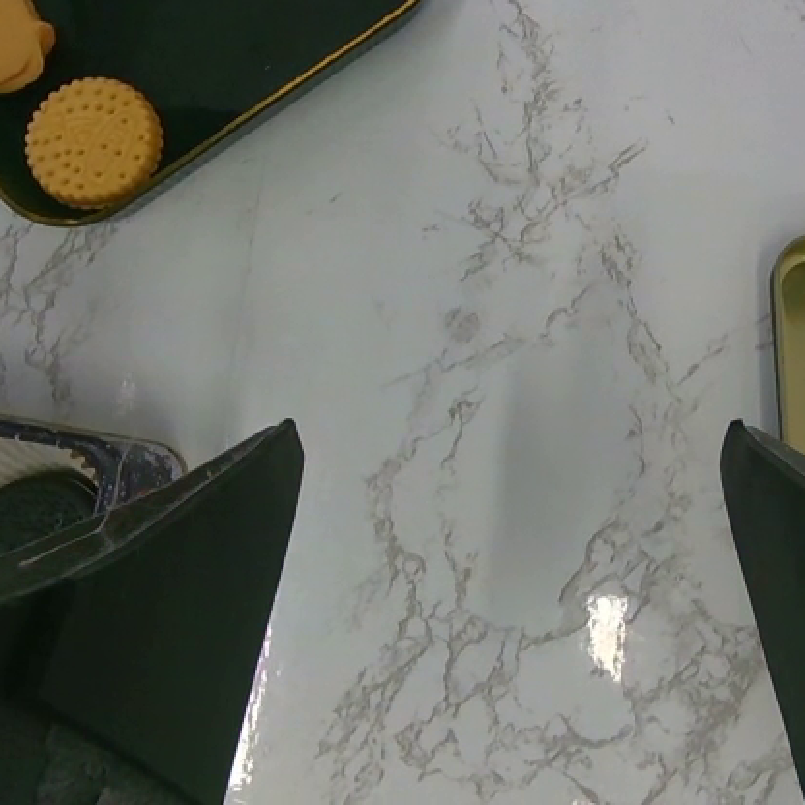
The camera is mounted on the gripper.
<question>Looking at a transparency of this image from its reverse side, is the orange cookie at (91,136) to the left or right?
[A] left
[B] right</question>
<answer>[B] right</answer>
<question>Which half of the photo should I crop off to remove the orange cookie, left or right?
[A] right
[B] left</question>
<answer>[B] left</answer>
